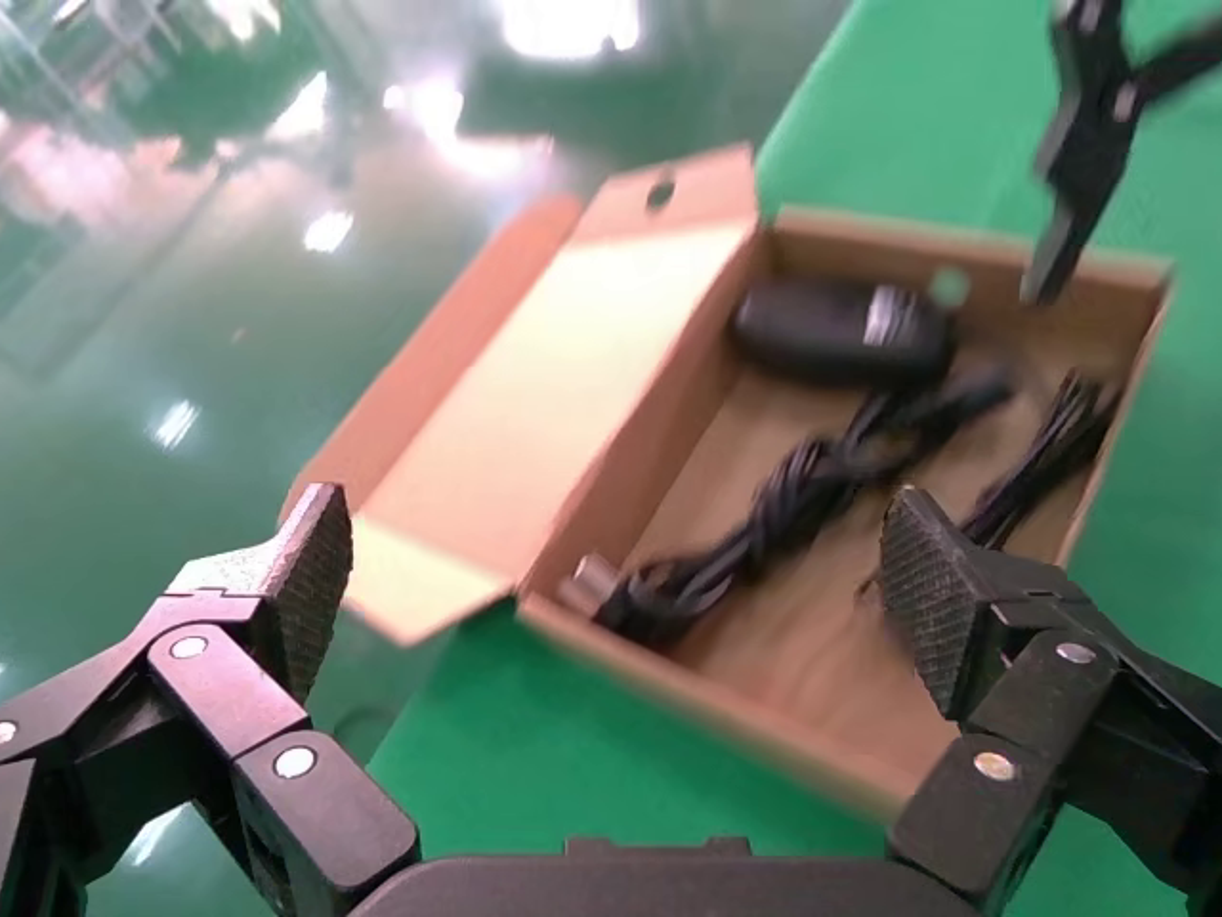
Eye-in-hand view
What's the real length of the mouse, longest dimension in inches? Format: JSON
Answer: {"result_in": 4.1}
